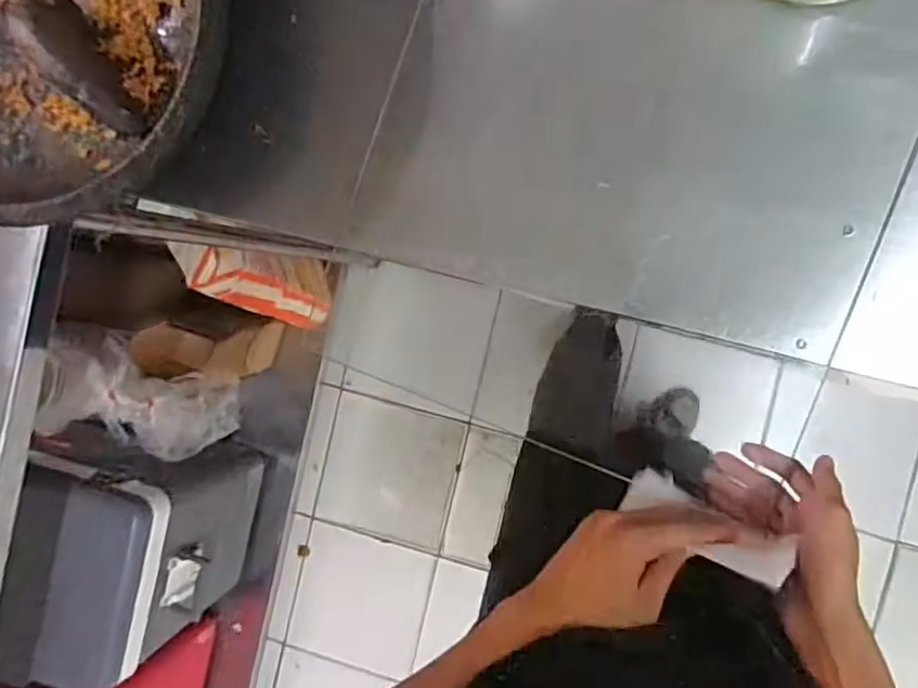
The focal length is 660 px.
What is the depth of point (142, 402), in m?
0.96
